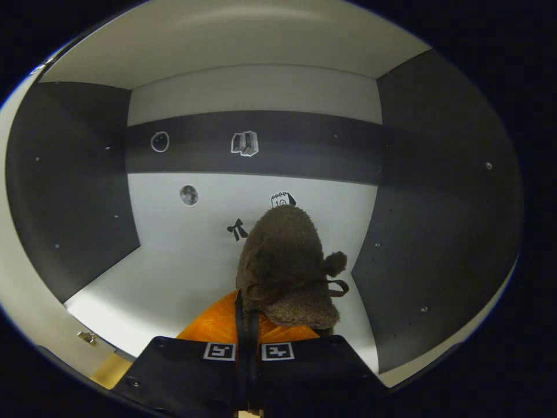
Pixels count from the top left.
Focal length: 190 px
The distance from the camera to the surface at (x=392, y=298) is 0.187 metres.
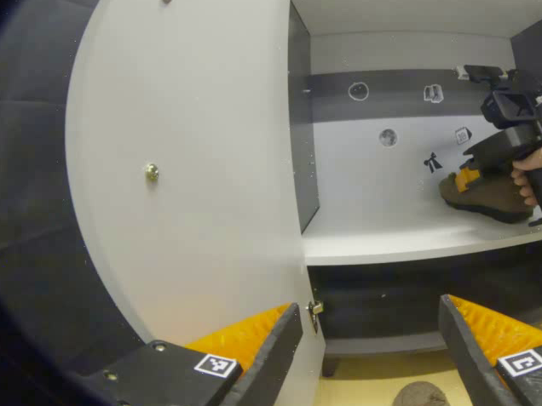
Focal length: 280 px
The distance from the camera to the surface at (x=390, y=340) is 0.356 metres.
